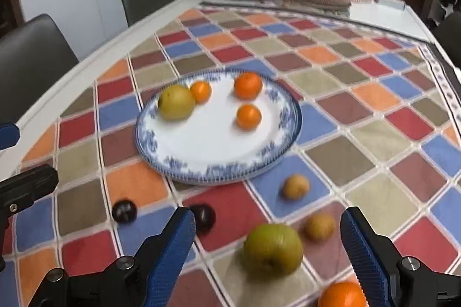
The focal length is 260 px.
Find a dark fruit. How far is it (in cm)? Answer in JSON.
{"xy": [205, 216], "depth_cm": 22.5}
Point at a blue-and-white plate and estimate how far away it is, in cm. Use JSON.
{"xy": [205, 149], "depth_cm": 30.6}
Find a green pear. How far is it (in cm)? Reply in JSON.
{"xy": [274, 251], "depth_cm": 18.5}
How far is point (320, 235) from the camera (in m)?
0.220
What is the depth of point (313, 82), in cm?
42.4
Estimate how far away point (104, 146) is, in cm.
30.6
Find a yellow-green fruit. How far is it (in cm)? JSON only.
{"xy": [175, 103], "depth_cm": 31.1}
